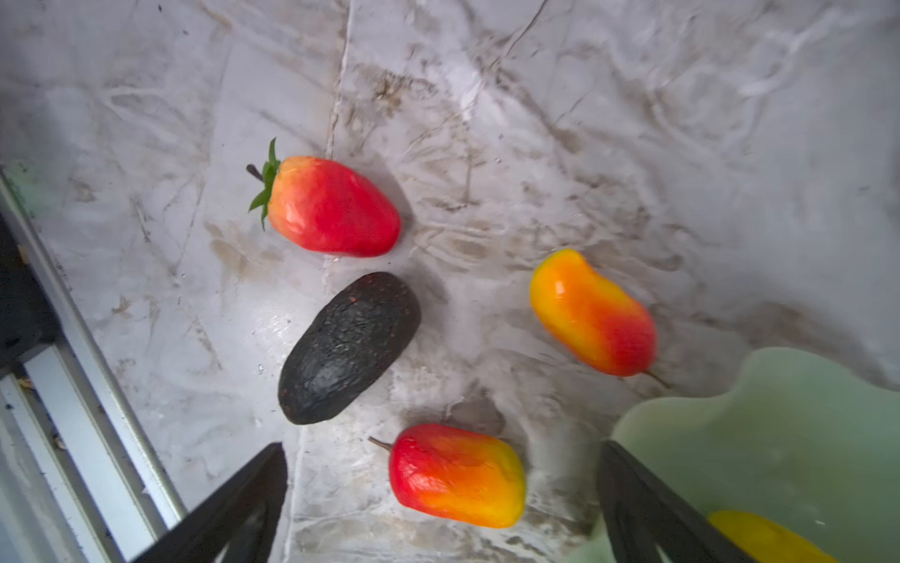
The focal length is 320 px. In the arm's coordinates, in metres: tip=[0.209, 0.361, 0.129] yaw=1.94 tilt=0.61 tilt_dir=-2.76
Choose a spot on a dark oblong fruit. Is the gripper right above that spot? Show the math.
Dark oblong fruit: pixel (357, 335)
Spot straight below the gripper: (441, 387)
Gap right in the picture ≈ -0.041 m
Gap up in the picture ≈ 0.033 m
Picture right, in the arm's axes = (cos(yaw), sin(yaw)) = (cos(1.94), sin(1.94)) = (-0.361, 0.933)
Picture up, in the arm's axes = (-sin(yaw), cos(yaw)) = (-0.933, -0.361)
Move = gap right × picture right + gap up × picture up = -0.041 × (-0.361, 0.933) + 0.033 × (-0.933, -0.361) = (-0.016, -0.050) m
New position = tip + move = (0.209, 0.361) + (-0.016, -0.050) = (0.193, 0.311) m
Distance to move = √((-0.016)² + (-0.050)²) = 0.052 m
Lined up (within 0.02 m)? 0.052 ≥ 0.02, so no
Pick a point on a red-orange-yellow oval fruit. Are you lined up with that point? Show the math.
Red-orange-yellow oval fruit: pixel (588, 313)
Spot straight below the gripper: (441, 387)
Gap right in the picture ≈ 0.080 m
Gap up in the picture ≈ 0.042 m
Picture right, in the arm's axes = (cos(yaw), sin(yaw)) = (cos(1.94), sin(1.94)) = (-0.361, 0.933)
Picture up, in the arm's axes = (-sin(yaw), cos(yaw)) = (-0.933, -0.361)
Move = gap right × picture right + gap up × picture up = 0.080 × (-0.361, 0.933) + 0.042 × (-0.933, -0.361) = (-0.068, 0.059) m
New position = tip + move = (0.209, 0.361) + (-0.068, 0.059) = (0.141, 0.420) m
Distance to move = √((-0.068)² + 0.059²) = 0.090 m
Lined up (within 0.02 m)? 0.090 ≥ 0.02, so no
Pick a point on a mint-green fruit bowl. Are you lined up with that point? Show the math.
Mint-green fruit bowl: pixel (785, 450)
Spot straight below the gripper: (441, 387)
Gap right in the picture ≈ 0.205 m
Gap up in the picture ≈ -0.033 m
Picture right, in the arm's axes = (cos(yaw), sin(yaw)) = (cos(1.94), sin(1.94)) = (-0.361, 0.933)
Picture up, in the arm's axes = (-sin(yaw), cos(yaw)) = (-0.933, -0.361)
Move = gap right × picture right + gap up × picture up = 0.205 × (-0.361, 0.933) + (-0.033) × (-0.933, -0.361) = (-0.043, 0.203) m
New position = tip + move = (0.209, 0.361) + (-0.043, 0.203) = (0.166, 0.564) m
Distance to move = √((-0.043)² + 0.203²) = 0.208 m
Lined up (within 0.02 m)? 0.208 ≥ 0.02, so no
